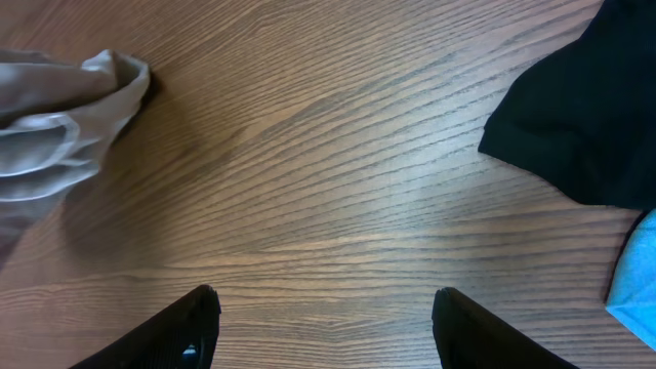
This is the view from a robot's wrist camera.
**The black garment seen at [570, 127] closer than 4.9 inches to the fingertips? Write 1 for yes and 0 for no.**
0

